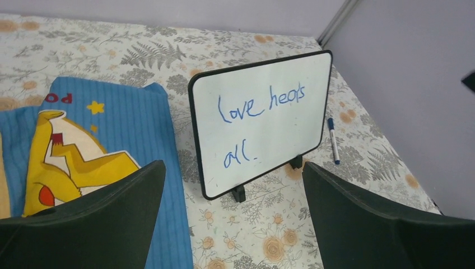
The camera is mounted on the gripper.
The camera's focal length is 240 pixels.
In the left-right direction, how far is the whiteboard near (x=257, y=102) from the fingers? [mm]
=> 32 millimeters right, approximately.
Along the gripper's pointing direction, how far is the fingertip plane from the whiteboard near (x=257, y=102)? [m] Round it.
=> Roughly 0.21 meters ahead of the tips.
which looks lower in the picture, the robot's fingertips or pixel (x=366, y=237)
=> Pixel (x=366, y=237) is lower in the picture.
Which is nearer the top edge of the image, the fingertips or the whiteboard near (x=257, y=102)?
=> The whiteboard near (x=257, y=102) is closer to the top edge than the fingertips.
